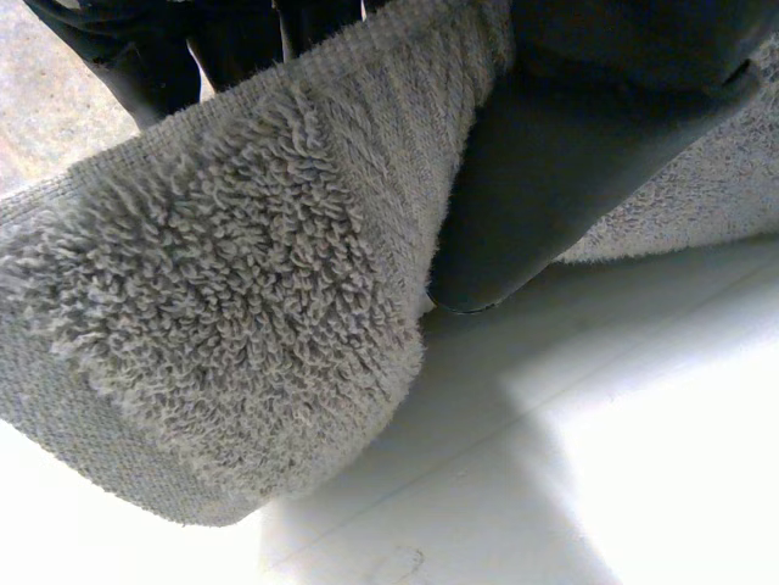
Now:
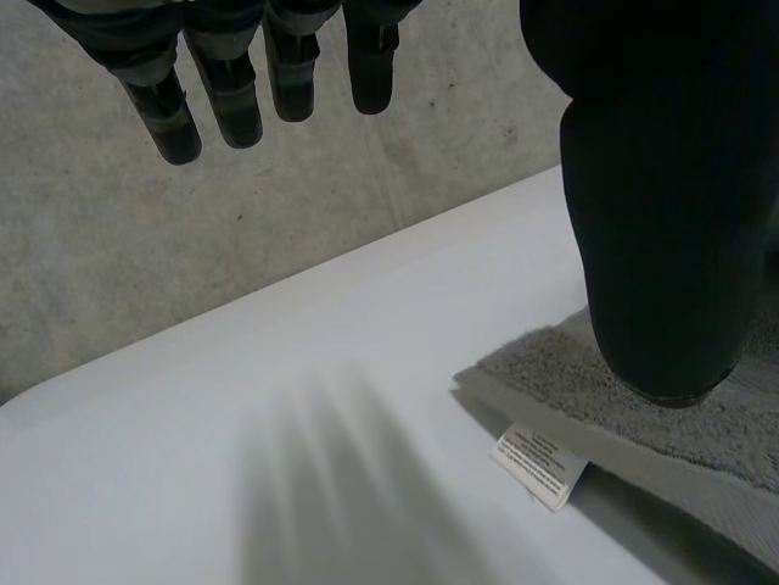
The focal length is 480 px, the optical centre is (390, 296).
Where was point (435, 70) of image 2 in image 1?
out of view
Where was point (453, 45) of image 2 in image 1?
out of view
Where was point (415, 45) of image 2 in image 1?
out of view
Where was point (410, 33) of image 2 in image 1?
out of view
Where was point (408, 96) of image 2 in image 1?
out of view
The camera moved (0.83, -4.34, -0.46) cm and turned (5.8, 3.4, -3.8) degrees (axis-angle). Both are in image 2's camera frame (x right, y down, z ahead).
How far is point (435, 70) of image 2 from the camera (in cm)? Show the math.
In image 1: out of view, so can't triangulate
Depth by eye ≈ 66.6 cm
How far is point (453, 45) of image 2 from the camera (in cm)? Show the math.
In image 1: out of view, so can't triangulate
Depth by eye ≈ 66.6 cm
